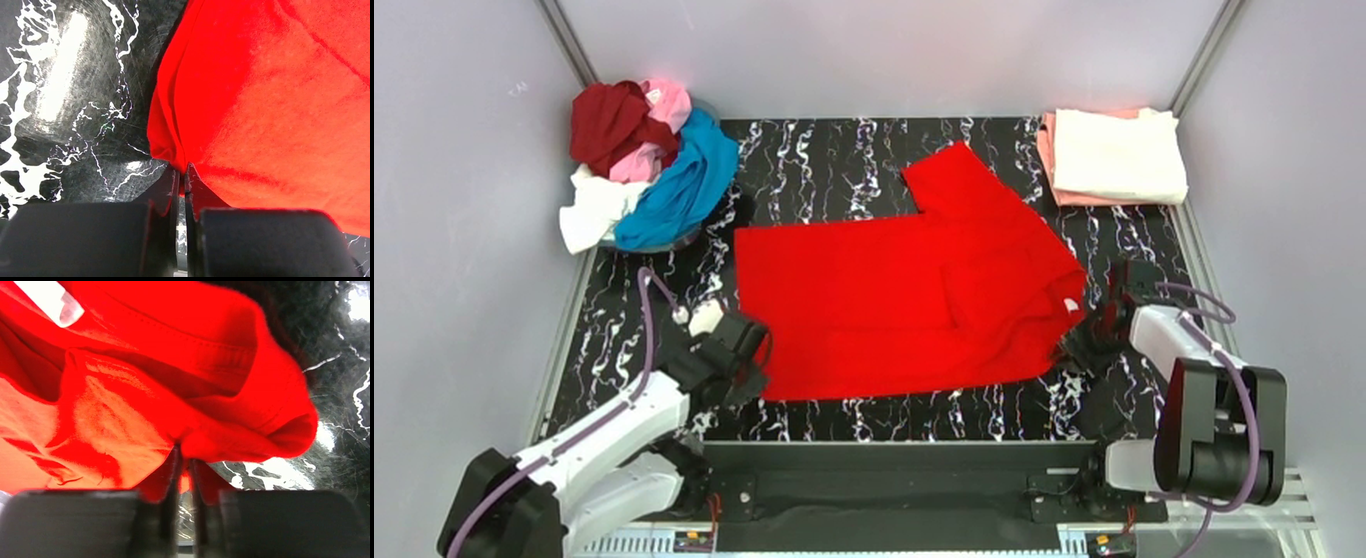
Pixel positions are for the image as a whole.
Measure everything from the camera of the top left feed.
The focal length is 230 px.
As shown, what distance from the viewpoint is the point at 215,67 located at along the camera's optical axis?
5.37 inches

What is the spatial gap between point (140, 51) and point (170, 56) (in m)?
0.017

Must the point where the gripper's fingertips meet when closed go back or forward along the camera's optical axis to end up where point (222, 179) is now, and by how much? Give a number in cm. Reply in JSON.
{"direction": "forward", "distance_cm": 1.9}

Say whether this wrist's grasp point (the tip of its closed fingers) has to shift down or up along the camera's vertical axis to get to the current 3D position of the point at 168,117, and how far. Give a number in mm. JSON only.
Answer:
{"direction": "up", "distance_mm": 33}

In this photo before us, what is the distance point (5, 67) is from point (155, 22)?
81 millimetres

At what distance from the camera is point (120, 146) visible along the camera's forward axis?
0.146m

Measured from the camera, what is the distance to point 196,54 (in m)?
0.131

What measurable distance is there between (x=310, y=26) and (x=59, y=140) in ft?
0.557

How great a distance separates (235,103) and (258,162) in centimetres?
5.1

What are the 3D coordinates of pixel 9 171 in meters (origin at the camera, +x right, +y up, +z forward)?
(-0.108, -0.019, 0.137)

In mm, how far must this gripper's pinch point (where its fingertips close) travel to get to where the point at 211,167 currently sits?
24

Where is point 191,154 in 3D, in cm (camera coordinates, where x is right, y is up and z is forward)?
(0.4, -0.9, 15.5)

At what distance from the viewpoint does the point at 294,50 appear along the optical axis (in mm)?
142

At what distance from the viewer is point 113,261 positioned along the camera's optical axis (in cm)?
3.9

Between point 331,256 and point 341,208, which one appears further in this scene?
point 341,208

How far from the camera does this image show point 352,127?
0.580 ft

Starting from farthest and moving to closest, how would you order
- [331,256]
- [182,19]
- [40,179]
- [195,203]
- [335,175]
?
[335,175]
[40,179]
[182,19]
[195,203]
[331,256]

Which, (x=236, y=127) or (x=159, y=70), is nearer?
(x=159, y=70)

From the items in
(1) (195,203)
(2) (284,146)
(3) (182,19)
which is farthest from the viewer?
(2) (284,146)

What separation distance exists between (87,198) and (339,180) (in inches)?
8.25

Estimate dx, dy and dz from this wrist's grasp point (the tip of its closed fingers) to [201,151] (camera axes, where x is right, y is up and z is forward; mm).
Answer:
(12, 12, 6)

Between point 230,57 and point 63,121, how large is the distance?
0.352 feet

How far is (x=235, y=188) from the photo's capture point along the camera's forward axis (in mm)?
174

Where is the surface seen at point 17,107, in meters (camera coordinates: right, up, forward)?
(-0.094, 0.019, 0.124)

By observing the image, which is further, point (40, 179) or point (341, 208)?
point (341, 208)

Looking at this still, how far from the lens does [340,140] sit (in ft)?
0.588

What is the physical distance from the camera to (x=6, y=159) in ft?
0.439
